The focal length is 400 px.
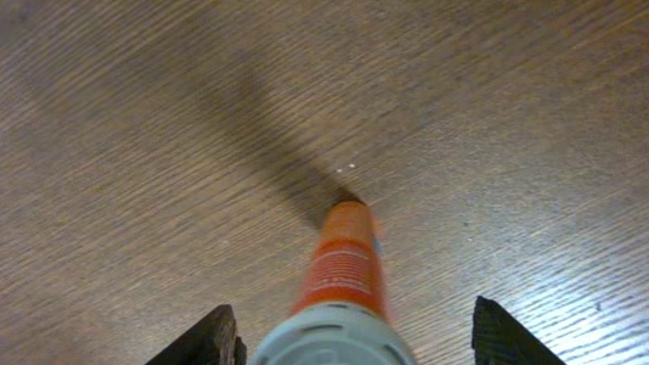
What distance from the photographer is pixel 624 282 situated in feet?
0.649

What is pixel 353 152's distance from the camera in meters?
0.201

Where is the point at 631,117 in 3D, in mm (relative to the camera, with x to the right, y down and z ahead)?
(151, -32, 187)

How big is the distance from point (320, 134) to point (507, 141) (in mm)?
94

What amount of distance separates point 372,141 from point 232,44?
0.086 meters

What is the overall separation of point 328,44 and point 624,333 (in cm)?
21.6

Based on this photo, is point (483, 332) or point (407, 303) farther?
point (407, 303)

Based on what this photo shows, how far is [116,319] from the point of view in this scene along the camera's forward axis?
0.741 ft

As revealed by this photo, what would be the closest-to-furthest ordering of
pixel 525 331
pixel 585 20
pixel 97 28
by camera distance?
pixel 525 331, pixel 585 20, pixel 97 28

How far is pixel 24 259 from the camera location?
22.6cm

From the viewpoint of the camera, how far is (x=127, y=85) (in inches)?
8.15

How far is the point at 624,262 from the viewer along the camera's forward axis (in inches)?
7.74

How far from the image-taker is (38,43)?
20.8 cm

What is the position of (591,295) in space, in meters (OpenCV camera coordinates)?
(0.140, 0.059, 0.200)

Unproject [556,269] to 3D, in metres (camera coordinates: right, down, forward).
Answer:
(0.121, 0.045, 0.200)

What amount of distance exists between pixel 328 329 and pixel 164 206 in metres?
0.168

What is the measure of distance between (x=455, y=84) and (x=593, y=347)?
0.158 meters

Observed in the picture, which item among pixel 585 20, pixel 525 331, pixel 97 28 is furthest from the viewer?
pixel 97 28

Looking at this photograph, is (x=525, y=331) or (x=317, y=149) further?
(x=317, y=149)

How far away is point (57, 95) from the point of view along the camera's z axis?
0.211 metres

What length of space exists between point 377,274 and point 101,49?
18.6cm

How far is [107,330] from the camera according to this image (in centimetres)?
22.7

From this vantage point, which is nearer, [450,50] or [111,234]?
[450,50]
